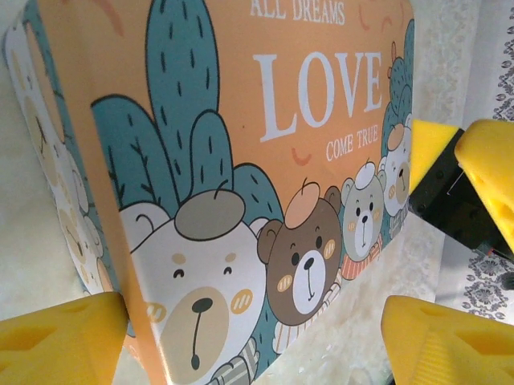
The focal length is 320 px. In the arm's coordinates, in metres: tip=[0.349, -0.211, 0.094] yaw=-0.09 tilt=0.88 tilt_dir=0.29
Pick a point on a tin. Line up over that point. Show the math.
Tin: pixel (241, 160)
Going straight down, the gripper lands at: (243, 305)
Offset right in the picture: about -0.002 m
Offset up in the picture: about 0.045 m
Picture right, in the arm's axes = (cos(yaw), sin(yaw)) = (cos(-0.09), sin(-0.09)) = (0.996, -0.090)
Picture up, in the arm's axes = (-sin(yaw), cos(yaw)) = (0.090, 0.996)
Move = offset right * picture right + offset up * picture up = -0.002 * (0.996, -0.090) + 0.045 * (0.090, 0.996) = (0.002, 0.045) m
New position = tip + move = (0.349, -0.211) + (0.002, 0.045) = (0.351, -0.166) m
Length of the move = sqrt(0.002^2 + 0.045^2) = 0.045 m
Lined up to begin with (within 0.02 m)? 0.045 >= 0.02, so no
